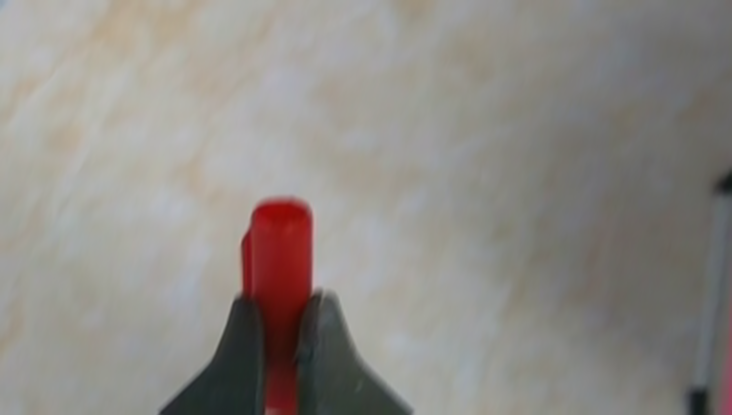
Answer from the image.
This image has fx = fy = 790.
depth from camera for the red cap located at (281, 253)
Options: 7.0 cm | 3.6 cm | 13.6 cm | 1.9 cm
13.6 cm
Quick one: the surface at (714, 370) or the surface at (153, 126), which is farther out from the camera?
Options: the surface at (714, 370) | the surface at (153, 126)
the surface at (153, 126)
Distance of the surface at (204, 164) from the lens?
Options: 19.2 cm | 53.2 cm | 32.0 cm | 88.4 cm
53.2 cm
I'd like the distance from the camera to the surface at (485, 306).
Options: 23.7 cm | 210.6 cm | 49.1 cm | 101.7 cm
49.1 cm
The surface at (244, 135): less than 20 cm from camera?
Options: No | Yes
No
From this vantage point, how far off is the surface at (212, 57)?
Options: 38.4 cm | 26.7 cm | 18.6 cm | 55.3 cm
55.3 cm
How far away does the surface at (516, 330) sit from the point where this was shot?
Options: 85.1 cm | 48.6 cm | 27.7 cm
48.6 cm
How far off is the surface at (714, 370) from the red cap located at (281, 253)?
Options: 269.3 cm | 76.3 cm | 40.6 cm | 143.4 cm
40.6 cm
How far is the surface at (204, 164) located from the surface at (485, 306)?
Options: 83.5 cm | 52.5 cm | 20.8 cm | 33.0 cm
20.8 cm
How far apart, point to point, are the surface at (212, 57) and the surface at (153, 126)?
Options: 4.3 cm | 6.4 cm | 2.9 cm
6.4 cm
